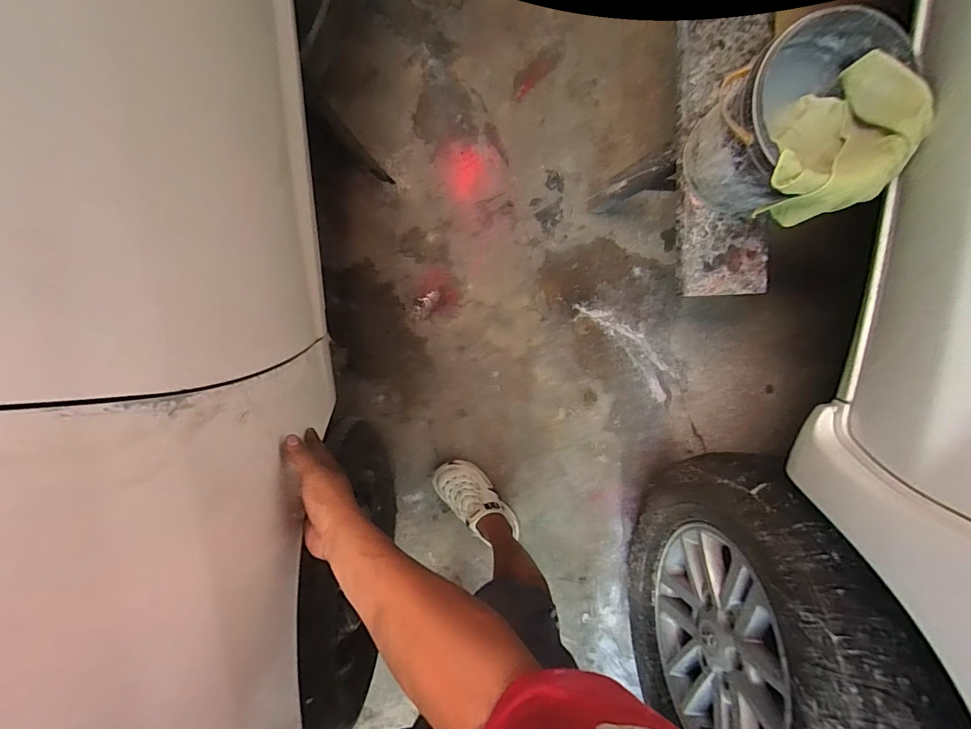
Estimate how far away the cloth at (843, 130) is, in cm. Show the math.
Edge pixels: (752, 215), (931, 93)
Actual span ~ 30.7 cm
Span in pixels = sqrt((931 - 752)**2 + (215 - 93)**2) = 217 px
Focal length ~ 430 px
Distance from the camera = focal length * actual span / span in pixels = 430 * 30.7 / 217 = 60.8 cm
